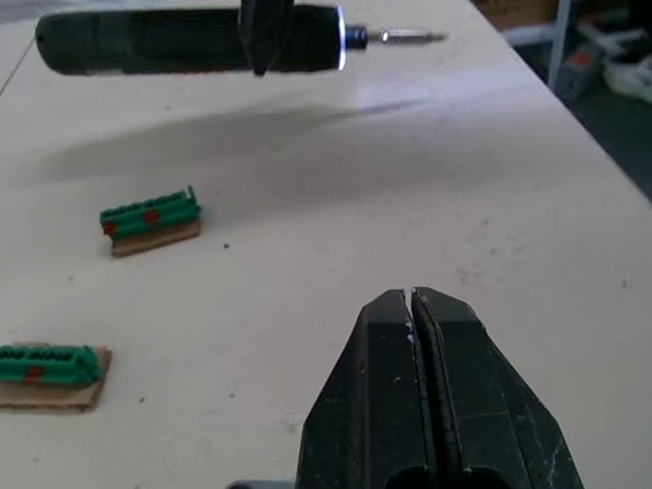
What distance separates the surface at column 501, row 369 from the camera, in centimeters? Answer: 6.9 cm
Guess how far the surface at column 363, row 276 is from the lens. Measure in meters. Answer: 0.247 m
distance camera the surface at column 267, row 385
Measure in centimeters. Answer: 21.2 cm
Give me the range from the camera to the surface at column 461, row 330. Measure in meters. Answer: 0.074 m
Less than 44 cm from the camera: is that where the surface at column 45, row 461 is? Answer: yes
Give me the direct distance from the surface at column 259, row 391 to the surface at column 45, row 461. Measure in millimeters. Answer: 84 mm
